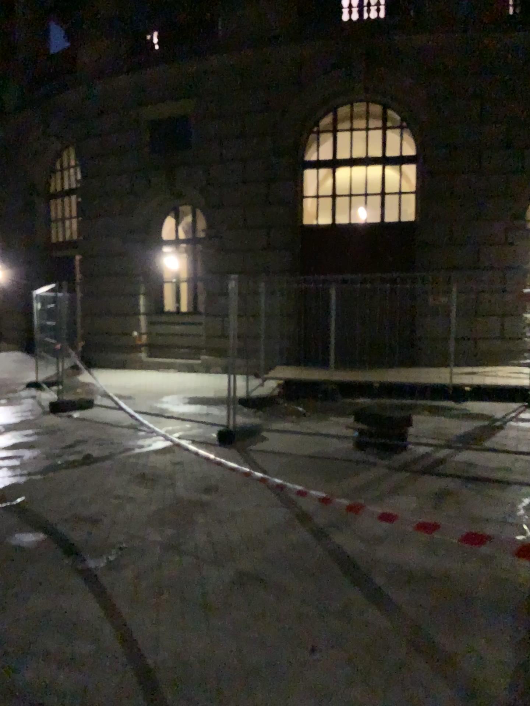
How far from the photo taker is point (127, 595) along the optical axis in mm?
3035

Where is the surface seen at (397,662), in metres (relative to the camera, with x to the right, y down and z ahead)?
(0.57, 1.35, 2.52)

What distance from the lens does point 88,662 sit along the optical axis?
2461 millimetres

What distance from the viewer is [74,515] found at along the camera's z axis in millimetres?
4234

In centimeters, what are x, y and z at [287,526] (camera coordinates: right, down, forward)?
(16, 127, 413)

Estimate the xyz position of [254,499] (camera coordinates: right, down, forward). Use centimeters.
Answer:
(-8, 125, 481)

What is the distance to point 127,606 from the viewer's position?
2922 mm

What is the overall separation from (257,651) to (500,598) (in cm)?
140

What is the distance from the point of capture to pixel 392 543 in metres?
3.92

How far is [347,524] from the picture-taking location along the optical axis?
4.23 meters

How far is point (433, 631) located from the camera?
276 cm

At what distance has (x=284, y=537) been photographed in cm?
392

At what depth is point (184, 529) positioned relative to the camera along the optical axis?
13.1 feet

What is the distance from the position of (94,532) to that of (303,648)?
1848 millimetres
